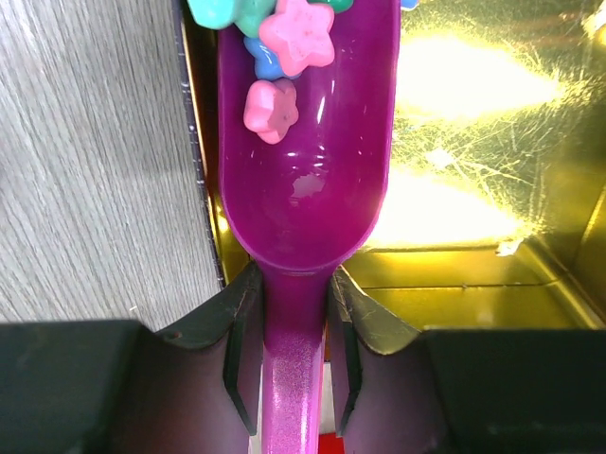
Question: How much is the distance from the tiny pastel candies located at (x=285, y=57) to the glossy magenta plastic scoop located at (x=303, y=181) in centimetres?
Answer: about 4.2 centimetres

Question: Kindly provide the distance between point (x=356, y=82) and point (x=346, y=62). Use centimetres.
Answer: about 0.8 centimetres

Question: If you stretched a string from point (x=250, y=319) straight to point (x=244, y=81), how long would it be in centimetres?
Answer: about 7.8 centimetres

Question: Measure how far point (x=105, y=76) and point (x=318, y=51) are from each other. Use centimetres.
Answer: about 8.2 centimetres

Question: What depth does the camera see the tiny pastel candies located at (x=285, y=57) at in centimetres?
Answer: about 11.6 centimetres

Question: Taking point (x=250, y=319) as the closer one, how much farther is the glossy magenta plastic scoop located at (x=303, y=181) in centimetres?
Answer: about 3.7 centimetres

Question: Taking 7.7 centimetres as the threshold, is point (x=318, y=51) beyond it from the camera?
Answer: yes

